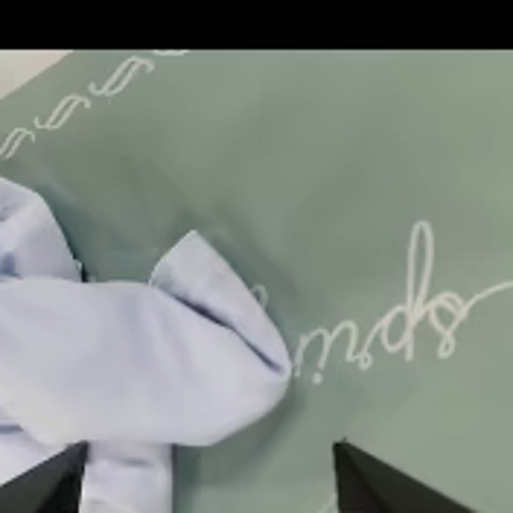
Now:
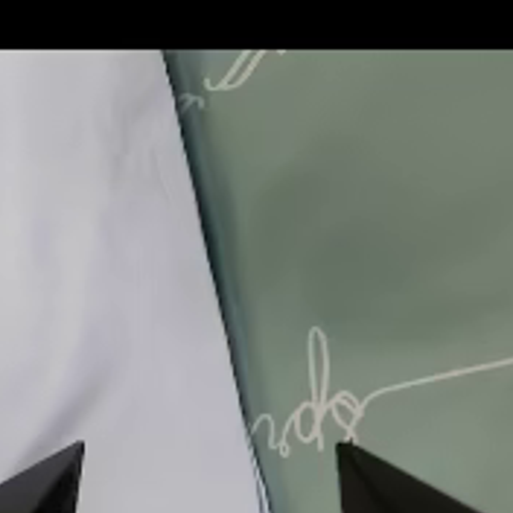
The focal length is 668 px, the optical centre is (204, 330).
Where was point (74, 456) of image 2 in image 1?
on the gripper
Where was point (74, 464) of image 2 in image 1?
on the gripper
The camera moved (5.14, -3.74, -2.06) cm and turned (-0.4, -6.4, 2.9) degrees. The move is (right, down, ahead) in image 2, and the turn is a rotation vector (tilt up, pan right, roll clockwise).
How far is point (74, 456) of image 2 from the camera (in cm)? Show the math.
Match in image 1: it moves with the camera, so can't triangulate
Estimated depth ≈ 18.2 cm
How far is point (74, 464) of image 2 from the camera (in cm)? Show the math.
Match in image 1: it moves with the camera, so can't triangulate
Estimated depth ≈ 18.1 cm
